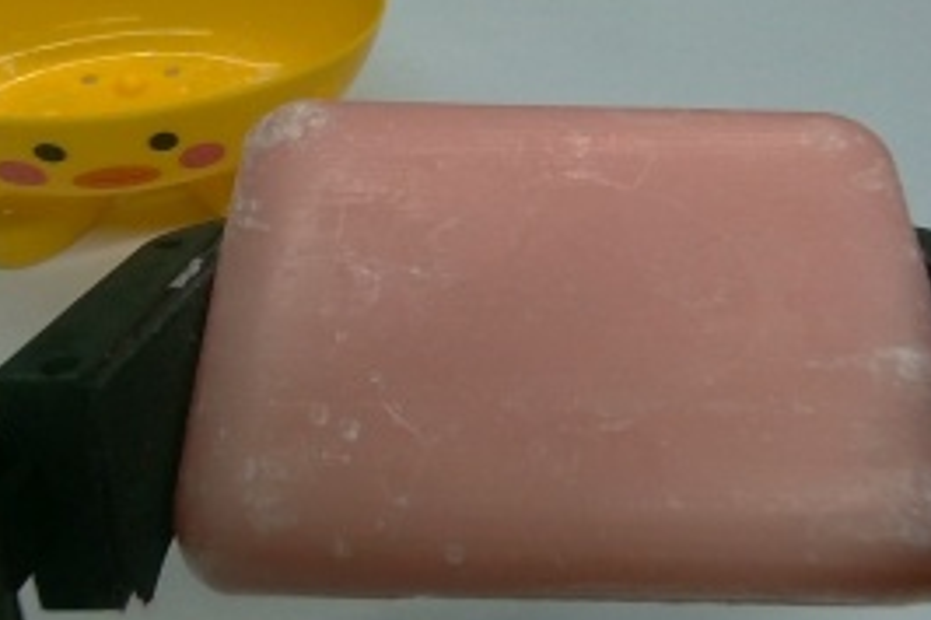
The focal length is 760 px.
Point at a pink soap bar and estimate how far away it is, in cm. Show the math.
Location: (579, 383)
Opposite edges: (583, 594), (590, 110)
Size in pixels = √((590 − 583)² + (594 − 110)²) = 484 px
Physical size ≈ 5.0 cm
Depth = focal length × physical size ÷ size in pixels = 760 × 5.0 ÷ 484 = 7.9 cm
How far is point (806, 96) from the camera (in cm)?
27.1
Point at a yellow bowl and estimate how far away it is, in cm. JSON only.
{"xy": [43, 61], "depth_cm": 19.5}
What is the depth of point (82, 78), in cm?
19.5
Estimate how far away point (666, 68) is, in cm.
27.1
